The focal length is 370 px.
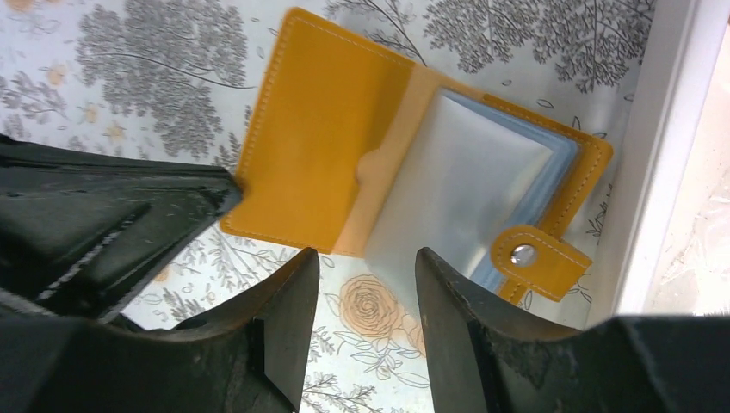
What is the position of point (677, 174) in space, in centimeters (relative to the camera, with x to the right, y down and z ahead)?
(8.5, -1.0, 10.1)

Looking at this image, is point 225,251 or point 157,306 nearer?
point 225,251

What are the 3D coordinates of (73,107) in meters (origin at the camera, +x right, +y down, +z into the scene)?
(-0.228, -0.080, 0.284)

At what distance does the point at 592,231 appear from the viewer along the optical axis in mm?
167

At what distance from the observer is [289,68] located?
0.146 m

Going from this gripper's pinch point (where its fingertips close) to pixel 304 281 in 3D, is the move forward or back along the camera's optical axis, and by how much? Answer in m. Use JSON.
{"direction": "back", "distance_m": 0.035}

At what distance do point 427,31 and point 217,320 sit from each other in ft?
0.528

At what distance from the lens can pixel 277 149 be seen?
0.161 meters

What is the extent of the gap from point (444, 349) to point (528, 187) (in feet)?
0.287

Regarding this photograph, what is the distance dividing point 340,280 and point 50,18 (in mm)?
295

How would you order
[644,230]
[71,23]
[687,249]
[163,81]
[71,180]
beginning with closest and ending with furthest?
[644,230] < [71,180] < [687,249] < [163,81] < [71,23]

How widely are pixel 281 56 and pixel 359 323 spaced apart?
15.1 centimetres

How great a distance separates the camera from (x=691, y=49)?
96mm

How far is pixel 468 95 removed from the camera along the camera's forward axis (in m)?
0.172

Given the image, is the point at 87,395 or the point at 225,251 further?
the point at 225,251

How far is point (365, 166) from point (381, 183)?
13 mm

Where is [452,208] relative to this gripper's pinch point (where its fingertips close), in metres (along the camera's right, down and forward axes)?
(0.038, -0.019, 0.016)

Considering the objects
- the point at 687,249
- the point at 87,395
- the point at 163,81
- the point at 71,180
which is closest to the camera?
the point at 87,395

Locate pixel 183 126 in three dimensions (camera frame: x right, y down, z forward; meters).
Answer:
(-0.123, -0.056, 0.246)

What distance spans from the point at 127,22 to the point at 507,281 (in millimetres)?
287

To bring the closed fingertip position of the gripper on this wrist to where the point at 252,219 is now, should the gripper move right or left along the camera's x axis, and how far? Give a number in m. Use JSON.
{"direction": "left", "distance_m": 0.053}

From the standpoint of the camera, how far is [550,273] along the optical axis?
144 millimetres

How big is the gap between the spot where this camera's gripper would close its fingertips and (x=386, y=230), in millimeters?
39

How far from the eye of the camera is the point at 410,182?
178 mm

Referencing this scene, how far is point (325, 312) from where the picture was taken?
0.229 metres

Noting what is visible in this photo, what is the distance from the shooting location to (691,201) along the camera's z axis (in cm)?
14.8

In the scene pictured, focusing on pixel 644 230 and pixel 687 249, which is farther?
pixel 687 249
